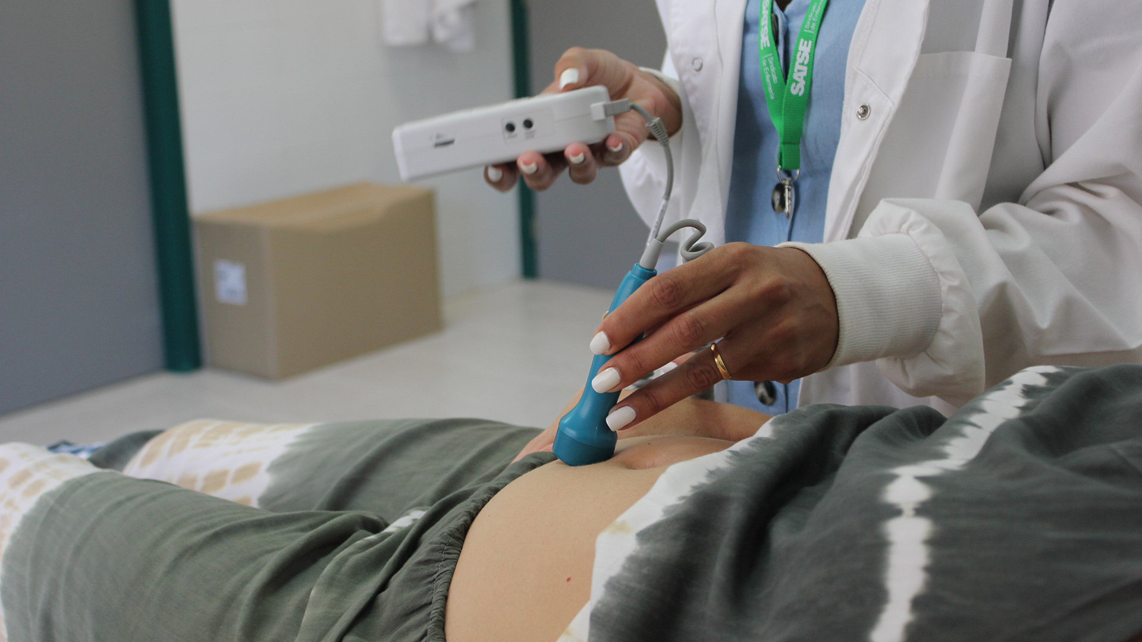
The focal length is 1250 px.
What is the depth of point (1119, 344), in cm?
77.8
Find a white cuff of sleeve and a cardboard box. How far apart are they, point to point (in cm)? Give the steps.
White cuff of sleeve: at (879, 296), depth ≈ 73.5 cm
Cardboard box: at (317, 277), depth ≈ 195.6 cm
Offset across the image ≈ 57.8 cm
Depth offset = 195.6 − 73.5 = 122.1 cm
Straight-line distance = √(offset across the image² + depth offset²) = √(57.8² + 122.1²) = 135.1 cm
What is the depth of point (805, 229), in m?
0.930
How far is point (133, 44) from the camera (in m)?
1.853
